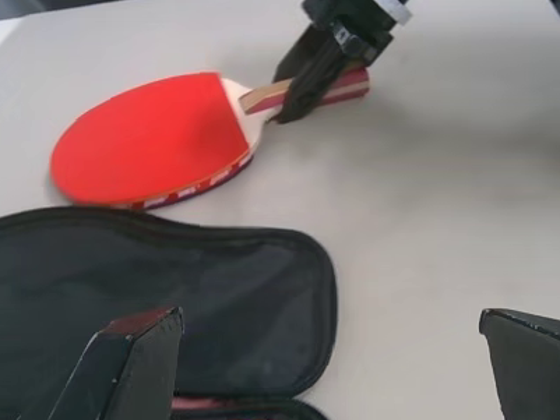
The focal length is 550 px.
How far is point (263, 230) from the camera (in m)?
0.345
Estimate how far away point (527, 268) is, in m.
0.295
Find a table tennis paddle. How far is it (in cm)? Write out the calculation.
Pixel: (175, 144)
Endpoints: (53, 179), (281, 103)
Size in pixels = √((281 - 53)² + (179 - 103)²) = 240 px
Actual size ≈ 18.9 cm
Distance = focal length · actual size / size in pixels = 550 · 18.9 / 240 = 43.3 cm
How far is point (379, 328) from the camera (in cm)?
29.0
